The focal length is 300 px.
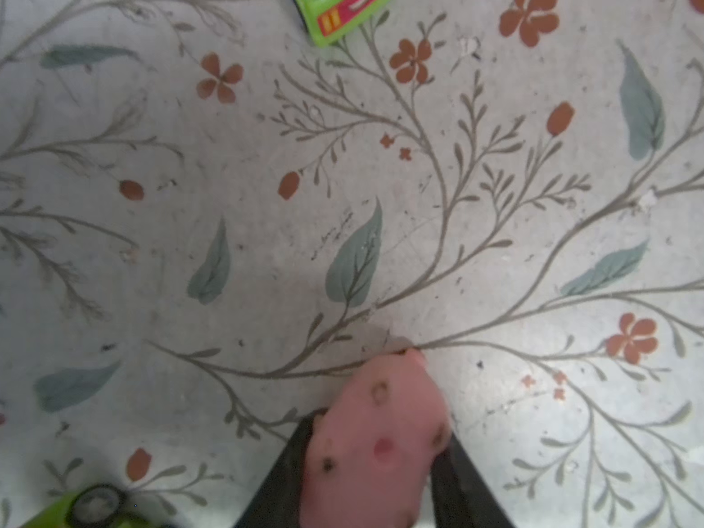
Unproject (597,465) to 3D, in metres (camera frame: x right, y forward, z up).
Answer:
(0.079, 0.092, -0.060)

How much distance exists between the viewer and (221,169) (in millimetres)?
96

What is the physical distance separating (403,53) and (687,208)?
9.5cm

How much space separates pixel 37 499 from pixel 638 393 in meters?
0.201

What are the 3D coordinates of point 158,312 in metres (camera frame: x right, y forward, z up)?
(-0.062, 0.102, -0.015)

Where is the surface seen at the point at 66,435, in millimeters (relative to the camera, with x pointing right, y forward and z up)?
(-95, 108, -54)

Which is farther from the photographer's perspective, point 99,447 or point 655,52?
point 99,447

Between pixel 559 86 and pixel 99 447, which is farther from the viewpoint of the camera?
pixel 99 447

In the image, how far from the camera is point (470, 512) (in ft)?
0.196

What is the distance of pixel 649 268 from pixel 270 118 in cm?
12.3

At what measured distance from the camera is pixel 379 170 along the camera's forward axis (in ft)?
0.302

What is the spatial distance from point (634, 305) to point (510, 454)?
0.058 m

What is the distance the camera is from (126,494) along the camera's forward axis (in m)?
0.108

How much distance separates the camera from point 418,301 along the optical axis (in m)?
0.094

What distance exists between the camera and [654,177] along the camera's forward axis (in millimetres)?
84

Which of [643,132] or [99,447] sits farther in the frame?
[99,447]

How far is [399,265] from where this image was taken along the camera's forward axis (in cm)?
9.4

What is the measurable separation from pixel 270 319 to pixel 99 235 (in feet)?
0.196

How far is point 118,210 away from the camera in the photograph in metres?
0.100

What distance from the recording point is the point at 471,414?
0.095m

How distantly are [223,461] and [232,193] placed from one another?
8.2cm
